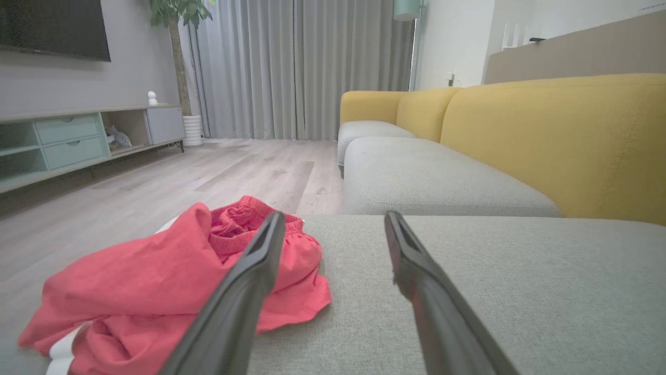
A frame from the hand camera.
what is distance between the low TV cabinet at (78,141) and the point at (88,243)
I need it in m. Leave out the unit.
=> 0.98
what is distance between the point at (160,190) and the garment at (156,282)
I need it in m. Leave out the unit.
=> 1.75
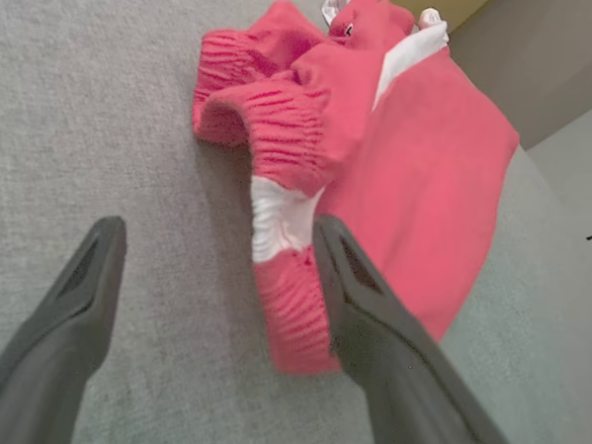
what is distance between the point at (226,2) and the point at (106,178)
I need it in m. Leave out the unit.
=> 0.16
what is distance between the point at (147,361) and the point at (167,269)
I need it in m. Leave out the unit.
=> 0.03
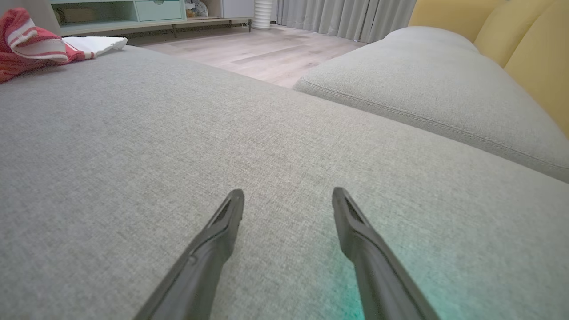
what is distance between the pale green cabinet at (133,11) and the point at (382,20)
I need it in m. Leave out the unit.
=> 2.80
what is distance between the point at (155,43) and the point at (383,147)
I need it in m. Leave out the unit.
=> 2.34
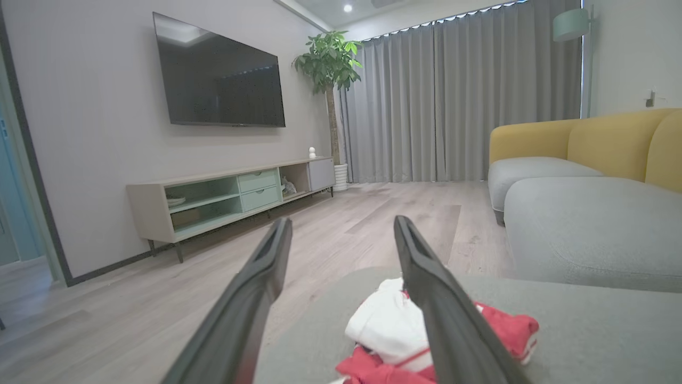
what is distance between the TV cabinet at (228,198) and the point at (312,110)
I need it in m. Leave out the unit.
=> 1.89
what is distance between the point at (116,306) and the point at (317,122)
I need it in m. Leave out the unit.
=> 2.86
